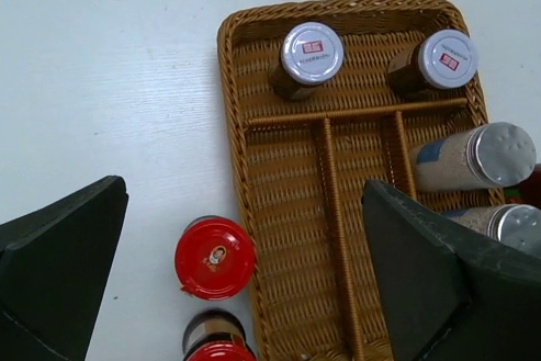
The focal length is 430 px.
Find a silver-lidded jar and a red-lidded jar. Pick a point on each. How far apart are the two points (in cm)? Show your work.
Silver-lidded jar: at (520, 226), depth ≈ 36.7 cm
Red-lidded jar: at (215, 251), depth ≈ 35.1 cm
Offset in the image plane ≈ 26.1 cm
Depth offset = 36.7 - 35.1 = 1.6 cm
Total distance = √(offset in the image plane² + depth offset²) = √(26.1² + 1.6²) = 26.1 cm
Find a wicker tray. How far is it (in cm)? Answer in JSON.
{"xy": [305, 155], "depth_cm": 50.9}
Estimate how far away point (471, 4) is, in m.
0.58
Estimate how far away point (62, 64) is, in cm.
48.9
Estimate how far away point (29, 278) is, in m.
0.09
